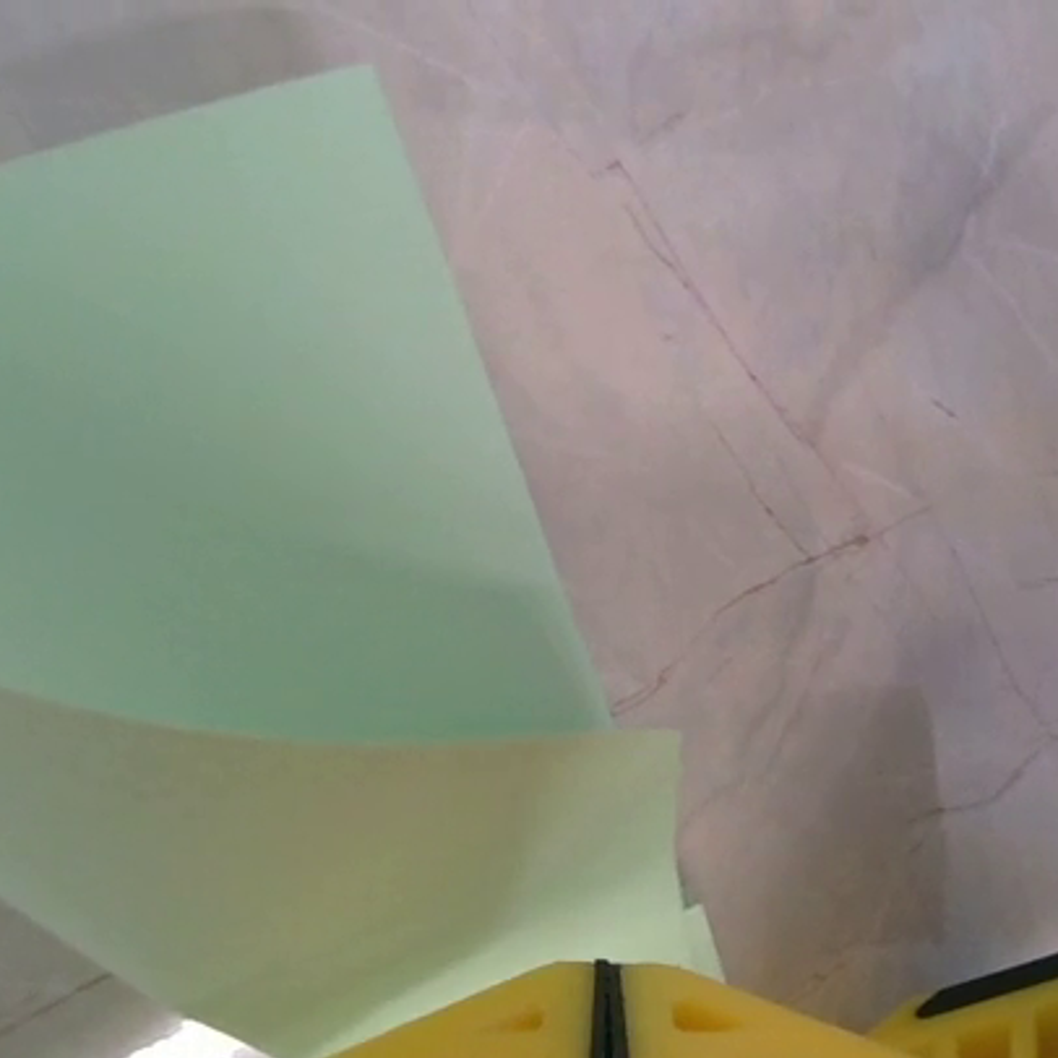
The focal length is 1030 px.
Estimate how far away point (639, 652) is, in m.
0.122
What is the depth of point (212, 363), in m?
0.093
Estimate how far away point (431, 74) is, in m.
0.099
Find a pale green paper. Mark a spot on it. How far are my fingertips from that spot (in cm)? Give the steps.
Where the fingertips would meet: pixel (608, 1016), depth ~ 9.3 cm
Pale green paper: pixel (142, 431), depth ~ 9.1 cm
Forward = object depth - fingertip depth = 9.1 - 9.3 = -0.2 cm
Right of the fingertips ~ -4.2 cm
Down from the fingertips ~ -5.3 cm
Total distance = sqrt(forward**2 + right**2 + down**2) = sqrt((-0.2)**2 + (-4.2)**2 + (-5.3)**2) = 6.8 cm
